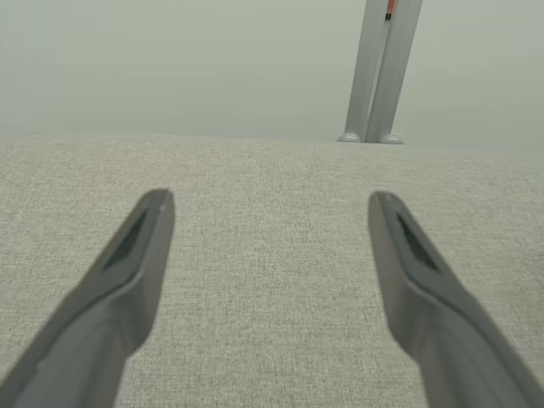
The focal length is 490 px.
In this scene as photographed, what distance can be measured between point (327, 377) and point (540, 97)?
700mm

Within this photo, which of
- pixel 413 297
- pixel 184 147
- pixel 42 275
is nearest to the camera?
pixel 413 297

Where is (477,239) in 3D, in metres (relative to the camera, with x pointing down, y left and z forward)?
(0.023, -0.137, 0.325)

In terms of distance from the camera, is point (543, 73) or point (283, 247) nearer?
point (283, 247)

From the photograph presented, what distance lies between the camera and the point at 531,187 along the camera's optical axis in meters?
0.40

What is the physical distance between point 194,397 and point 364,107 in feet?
2.00

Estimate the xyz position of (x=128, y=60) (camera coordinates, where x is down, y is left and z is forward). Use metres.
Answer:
(-0.209, 0.206, 0.680)

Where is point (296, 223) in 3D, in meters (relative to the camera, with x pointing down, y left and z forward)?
(0.013, -0.017, 0.324)

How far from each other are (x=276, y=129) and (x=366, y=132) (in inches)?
5.72

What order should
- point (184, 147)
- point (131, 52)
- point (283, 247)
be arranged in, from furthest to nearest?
1. point (131, 52)
2. point (184, 147)
3. point (283, 247)

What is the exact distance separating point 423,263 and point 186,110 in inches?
26.69

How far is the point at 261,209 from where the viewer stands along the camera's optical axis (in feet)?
1.10

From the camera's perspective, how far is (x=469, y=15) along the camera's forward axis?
67.8cm

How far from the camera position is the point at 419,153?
0.44 m

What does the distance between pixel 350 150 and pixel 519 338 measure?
0.22 m

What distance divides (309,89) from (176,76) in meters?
0.20

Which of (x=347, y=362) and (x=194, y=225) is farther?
(x=194, y=225)

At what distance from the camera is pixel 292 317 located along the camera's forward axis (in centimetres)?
25.8

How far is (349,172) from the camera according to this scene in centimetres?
39.5

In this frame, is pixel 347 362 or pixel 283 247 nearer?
pixel 347 362

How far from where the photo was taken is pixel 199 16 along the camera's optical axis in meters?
0.65

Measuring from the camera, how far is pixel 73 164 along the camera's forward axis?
0.38m

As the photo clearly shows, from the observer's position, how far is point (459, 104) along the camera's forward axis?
75.4cm
